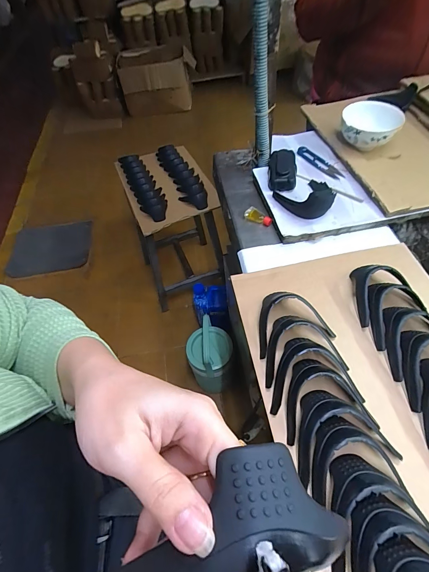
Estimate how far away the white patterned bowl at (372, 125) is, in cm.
59.5
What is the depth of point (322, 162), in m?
0.59
